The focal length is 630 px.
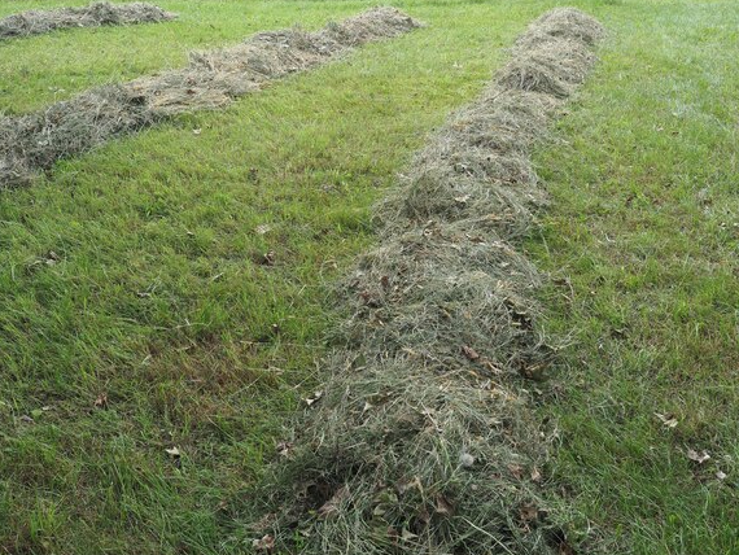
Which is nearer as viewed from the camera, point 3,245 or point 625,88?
point 3,245

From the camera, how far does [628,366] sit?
3669mm

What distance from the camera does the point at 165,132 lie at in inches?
288

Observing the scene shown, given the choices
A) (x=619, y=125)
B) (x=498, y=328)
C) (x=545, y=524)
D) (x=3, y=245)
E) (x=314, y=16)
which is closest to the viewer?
(x=545, y=524)

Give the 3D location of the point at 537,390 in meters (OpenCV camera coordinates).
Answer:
(0.94, 0.63, 3.52)

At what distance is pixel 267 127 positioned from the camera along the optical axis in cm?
753

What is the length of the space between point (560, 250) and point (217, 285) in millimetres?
2623

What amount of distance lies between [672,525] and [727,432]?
2.55 feet

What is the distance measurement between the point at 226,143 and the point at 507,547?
567 centimetres

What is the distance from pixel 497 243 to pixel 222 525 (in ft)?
9.30

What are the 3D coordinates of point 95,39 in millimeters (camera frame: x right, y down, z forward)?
(-5337, -4634, 12288)

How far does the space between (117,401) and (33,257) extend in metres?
1.88

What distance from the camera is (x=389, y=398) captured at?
10.3 feet

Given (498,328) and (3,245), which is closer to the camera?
(498,328)

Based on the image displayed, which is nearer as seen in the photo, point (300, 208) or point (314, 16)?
point (300, 208)

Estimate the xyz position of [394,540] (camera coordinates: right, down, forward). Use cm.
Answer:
(10, 105, 252)

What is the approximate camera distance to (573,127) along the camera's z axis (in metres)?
7.36

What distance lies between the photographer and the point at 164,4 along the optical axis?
16.9 m

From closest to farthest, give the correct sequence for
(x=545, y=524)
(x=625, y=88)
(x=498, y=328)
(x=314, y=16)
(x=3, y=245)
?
(x=545, y=524), (x=498, y=328), (x=3, y=245), (x=625, y=88), (x=314, y=16)

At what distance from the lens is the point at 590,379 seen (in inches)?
142

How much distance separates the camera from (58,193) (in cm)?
586

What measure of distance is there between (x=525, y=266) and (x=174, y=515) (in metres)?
2.85

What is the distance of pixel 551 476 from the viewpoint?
2.95 m
